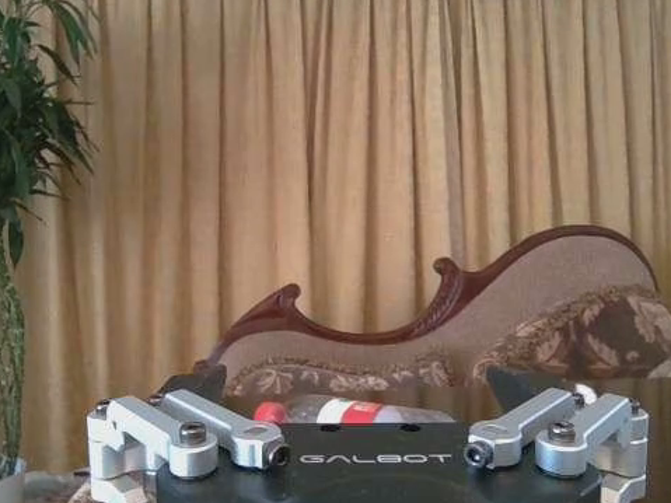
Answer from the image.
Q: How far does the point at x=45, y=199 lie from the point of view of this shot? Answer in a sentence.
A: The depth is 235 cm.
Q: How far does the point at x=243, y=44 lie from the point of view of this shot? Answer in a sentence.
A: The depth is 249 cm.
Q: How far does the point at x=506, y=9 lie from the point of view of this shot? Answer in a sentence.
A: The depth is 261 cm.
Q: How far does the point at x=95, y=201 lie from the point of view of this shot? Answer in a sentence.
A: The depth is 241 cm.
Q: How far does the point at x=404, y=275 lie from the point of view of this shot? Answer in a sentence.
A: The depth is 251 cm.
